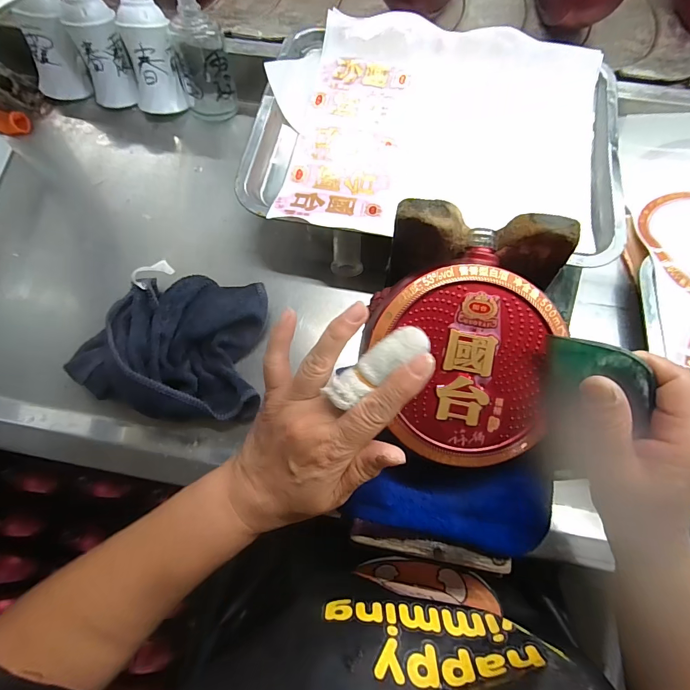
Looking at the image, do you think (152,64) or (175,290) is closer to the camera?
(175,290)

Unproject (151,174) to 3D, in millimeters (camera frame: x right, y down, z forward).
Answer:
(-228, -203, 453)

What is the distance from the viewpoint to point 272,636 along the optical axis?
24.5cm

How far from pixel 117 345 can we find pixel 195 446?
0.371 feet

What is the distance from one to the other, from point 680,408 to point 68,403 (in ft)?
2.140

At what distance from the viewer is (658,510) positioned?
0.218m

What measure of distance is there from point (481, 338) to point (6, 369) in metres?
0.569

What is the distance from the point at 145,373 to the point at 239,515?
0.161 metres

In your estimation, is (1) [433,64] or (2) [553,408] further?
(1) [433,64]

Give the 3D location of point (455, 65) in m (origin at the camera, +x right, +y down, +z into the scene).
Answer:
(0.120, -0.302, 0.405)

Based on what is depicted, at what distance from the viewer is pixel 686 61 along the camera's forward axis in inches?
16.81

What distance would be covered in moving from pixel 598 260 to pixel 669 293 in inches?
4.26

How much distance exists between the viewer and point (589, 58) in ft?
1.283

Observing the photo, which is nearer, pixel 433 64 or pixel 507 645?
pixel 507 645

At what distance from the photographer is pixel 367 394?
0.756 ft

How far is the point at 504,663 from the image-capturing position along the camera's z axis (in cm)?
21.6

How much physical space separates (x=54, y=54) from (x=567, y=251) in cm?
61.6

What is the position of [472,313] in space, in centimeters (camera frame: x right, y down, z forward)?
(8.2, -2.0, 24.5)

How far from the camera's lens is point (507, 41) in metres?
0.394

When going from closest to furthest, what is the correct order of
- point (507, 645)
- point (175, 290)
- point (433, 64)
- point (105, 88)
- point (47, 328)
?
point (507, 645)
point (175, 290)
point (433, 64)
point (105, 88)
point (47, 328)

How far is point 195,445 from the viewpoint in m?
0.354

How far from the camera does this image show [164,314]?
1.135 feet

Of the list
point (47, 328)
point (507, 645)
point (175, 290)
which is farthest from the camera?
point (47, 328)
